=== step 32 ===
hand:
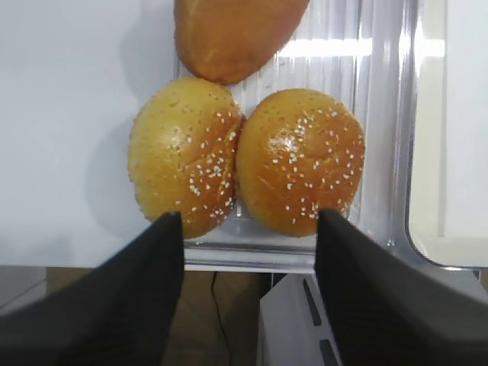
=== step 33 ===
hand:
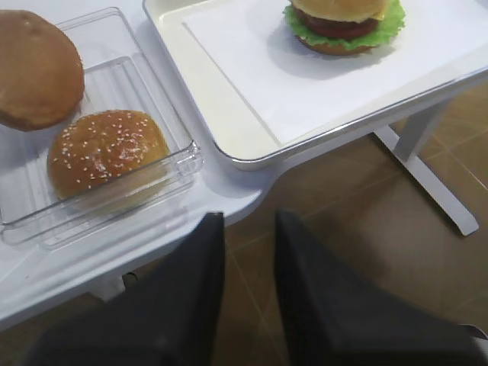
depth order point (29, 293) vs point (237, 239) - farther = point (237, 239)
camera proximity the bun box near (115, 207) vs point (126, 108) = bun box near (115, 207)
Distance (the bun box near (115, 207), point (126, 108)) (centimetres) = 11.9
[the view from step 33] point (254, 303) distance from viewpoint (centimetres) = 101.1
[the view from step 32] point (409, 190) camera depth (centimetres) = 24.1
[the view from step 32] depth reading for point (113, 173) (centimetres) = 27.2
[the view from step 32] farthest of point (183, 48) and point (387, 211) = point (387, 211)
